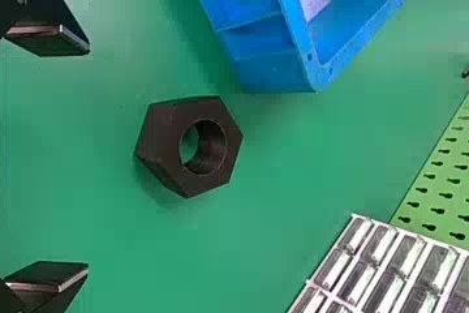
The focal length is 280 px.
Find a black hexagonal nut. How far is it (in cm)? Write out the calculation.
Position in the image: (199, 175)
Edges: (143, 129), (236, 158)
Apparent span = √((236 − 143)² + (158 − 129)²) = 97 px
Physical span ≈ 9.4 cm
Depth = focal length × physical span ÷ apparent span = 280 × 9.4 ÷ 97 = 27.1 cm
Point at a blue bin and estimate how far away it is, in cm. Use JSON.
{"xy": [292, 48], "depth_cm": 24.0}
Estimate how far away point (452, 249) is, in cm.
41.6
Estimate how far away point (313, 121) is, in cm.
42.6
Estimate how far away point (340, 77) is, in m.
0.449
